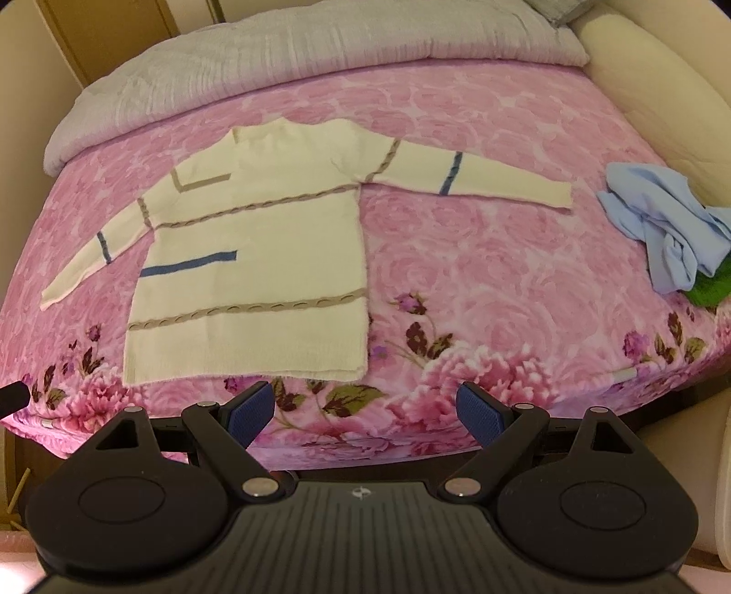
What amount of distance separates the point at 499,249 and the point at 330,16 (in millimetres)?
933

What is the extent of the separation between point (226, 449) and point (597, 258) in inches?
25.31

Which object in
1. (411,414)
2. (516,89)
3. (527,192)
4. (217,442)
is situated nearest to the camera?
(217,442)

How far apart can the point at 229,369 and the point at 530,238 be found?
529mm

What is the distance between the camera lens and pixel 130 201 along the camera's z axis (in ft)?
2.242

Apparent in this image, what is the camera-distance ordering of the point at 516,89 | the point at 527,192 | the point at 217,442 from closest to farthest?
the point at 217,442, the point at 527,192, the point at 516,89

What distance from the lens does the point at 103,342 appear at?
51.6 centimetres

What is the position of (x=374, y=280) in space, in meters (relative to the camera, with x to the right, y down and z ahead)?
(0.017, -0.045, 0.520)

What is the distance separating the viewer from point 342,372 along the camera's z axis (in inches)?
17.93

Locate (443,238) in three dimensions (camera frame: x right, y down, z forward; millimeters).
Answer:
(132, -117, 545)

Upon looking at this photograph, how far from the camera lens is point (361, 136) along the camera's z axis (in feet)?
2.181

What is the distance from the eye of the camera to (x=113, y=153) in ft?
2.671

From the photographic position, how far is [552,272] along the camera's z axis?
0.500 m

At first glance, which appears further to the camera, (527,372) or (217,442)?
(527,372)

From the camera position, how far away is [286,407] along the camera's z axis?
44.7cm

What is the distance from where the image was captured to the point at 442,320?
1.572ft

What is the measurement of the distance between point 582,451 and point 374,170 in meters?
0.637

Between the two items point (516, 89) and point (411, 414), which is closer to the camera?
point (411, 414)

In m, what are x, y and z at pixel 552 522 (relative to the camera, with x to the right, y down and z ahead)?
(0.032, 0.036, 0.044)

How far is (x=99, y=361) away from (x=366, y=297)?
51.3 cm

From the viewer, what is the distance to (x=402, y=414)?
1.411ft

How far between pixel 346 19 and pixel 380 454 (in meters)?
1.157

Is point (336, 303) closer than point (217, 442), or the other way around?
point (217, 442)
